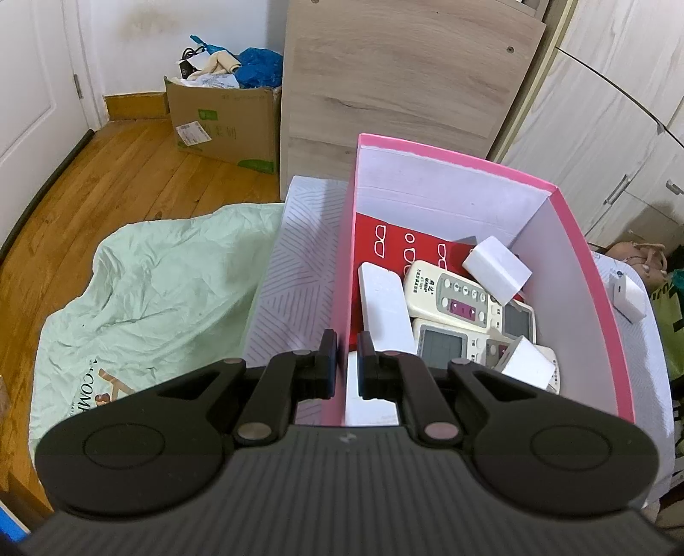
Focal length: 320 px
* **pixel x=560, y=68 distance to camera (inches):** 15.4
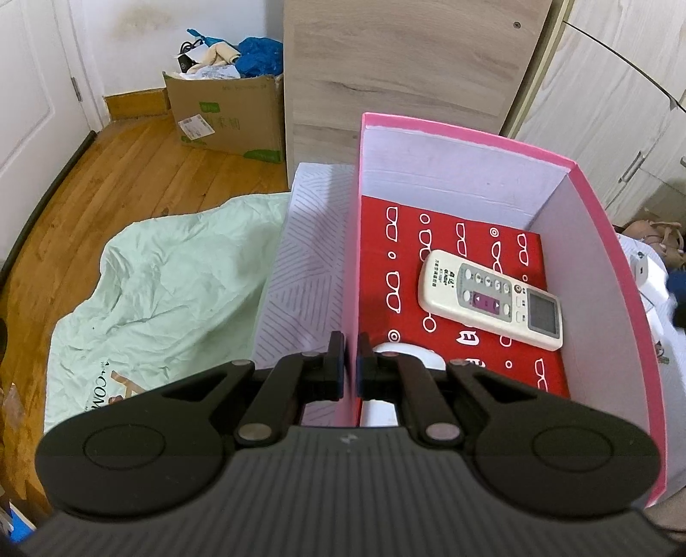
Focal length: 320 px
* **the brown cardboard carton at x=226, y=115 distance to camera (inches):** 27.9
